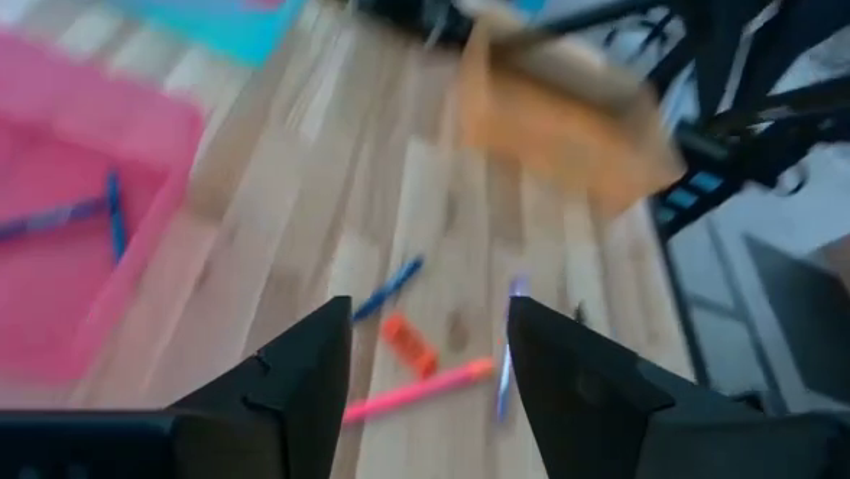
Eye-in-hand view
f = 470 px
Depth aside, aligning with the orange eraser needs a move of 0.7 cm left and 13.1 cm down.
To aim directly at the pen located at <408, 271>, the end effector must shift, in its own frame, down.
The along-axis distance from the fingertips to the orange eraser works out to 20.7 cm.
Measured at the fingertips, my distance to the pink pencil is 25.9 cm.
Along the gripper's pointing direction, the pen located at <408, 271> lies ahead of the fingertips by 25.5 cm.
